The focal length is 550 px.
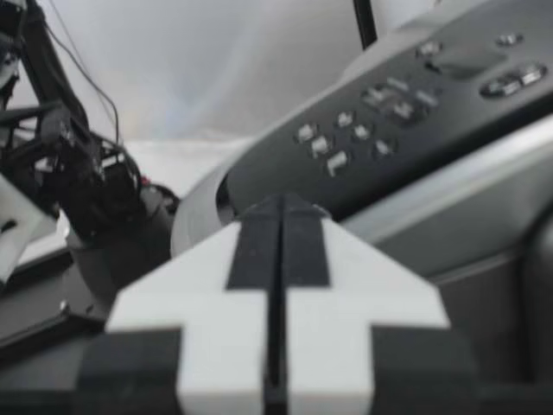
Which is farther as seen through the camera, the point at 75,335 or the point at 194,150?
the point at 194,150

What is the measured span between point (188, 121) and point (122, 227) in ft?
1.104

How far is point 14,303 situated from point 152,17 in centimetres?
44.5

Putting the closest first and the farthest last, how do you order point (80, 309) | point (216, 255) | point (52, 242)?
point (216, 255) < point (80, 309) < point (52, 242)

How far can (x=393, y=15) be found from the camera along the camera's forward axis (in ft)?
2.490

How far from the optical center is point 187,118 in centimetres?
89.4

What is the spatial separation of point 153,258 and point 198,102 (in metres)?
0.340

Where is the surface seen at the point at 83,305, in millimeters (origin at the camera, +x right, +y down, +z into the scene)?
(-221, 105, 637)

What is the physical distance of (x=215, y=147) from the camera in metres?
0.915

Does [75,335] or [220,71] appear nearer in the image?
[75,335]

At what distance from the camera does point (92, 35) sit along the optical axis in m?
0.835

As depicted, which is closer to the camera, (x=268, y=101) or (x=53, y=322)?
(x=53, y=322)

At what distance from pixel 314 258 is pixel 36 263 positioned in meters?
0.776

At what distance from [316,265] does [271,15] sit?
754mm

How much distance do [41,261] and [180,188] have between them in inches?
8.71

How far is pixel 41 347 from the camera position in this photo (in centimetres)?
64.7

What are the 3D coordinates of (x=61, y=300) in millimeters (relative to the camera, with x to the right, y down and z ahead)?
(-268, 108, 695)

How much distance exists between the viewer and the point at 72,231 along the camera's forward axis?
0.624 metres

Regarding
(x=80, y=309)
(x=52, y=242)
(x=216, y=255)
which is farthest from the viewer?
(x=52, y=242)

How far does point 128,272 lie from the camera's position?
615mm

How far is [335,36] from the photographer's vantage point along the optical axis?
78.4cm

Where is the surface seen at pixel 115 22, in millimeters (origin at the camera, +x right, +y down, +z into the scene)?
(-236, -286, 816)

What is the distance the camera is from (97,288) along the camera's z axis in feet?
2.058
